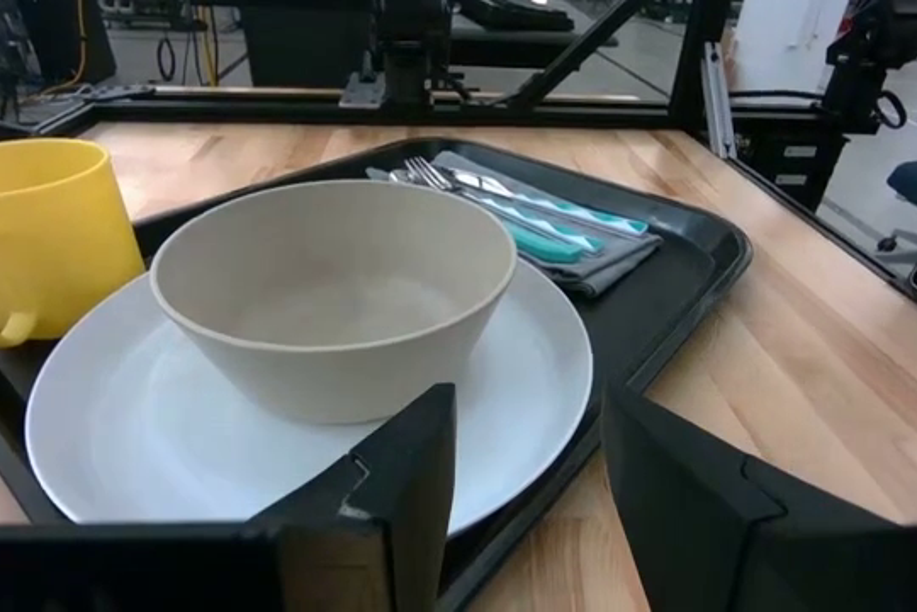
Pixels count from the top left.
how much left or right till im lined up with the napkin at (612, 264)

8.2 cm right

